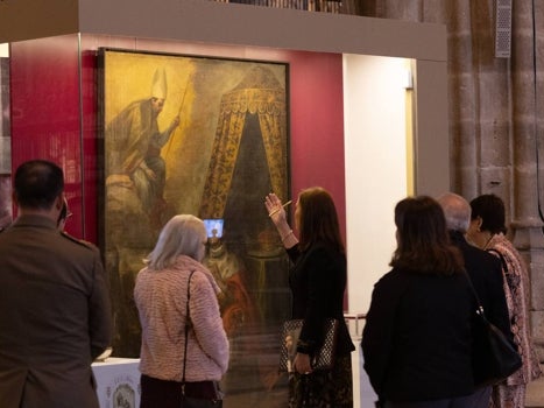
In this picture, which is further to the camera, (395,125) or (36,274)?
(395,125)

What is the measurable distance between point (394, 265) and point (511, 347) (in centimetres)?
58

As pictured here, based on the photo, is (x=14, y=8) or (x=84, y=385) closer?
(x=84, y=385)

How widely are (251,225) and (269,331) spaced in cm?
55

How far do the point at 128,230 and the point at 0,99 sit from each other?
20.4 ft

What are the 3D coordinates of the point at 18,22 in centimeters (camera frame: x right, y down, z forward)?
(-122, -87, 638)

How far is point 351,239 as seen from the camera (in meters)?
7.25

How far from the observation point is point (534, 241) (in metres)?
9.91

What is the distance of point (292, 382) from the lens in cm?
595

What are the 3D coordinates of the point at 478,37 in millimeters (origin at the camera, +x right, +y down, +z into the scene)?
(1562, -1258, 10074)

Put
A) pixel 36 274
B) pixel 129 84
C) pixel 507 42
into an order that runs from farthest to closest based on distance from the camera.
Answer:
pixel 507 42 → pixel 129 84 → pixel 36 274

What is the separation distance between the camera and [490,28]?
32.9 feet

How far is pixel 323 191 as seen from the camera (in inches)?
235

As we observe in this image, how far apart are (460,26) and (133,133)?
14.4 ft

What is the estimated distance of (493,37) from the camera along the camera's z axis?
9988mm

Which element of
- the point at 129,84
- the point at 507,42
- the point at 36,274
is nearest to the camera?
the point at 36,274

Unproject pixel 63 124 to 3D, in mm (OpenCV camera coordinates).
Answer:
(-973, -372, 6201)

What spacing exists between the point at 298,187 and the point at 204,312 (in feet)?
6.46

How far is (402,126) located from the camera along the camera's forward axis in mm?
7486

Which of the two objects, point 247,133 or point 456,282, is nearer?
point 456,282

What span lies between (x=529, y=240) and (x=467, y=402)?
213 inches

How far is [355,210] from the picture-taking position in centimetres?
723

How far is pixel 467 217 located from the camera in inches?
212
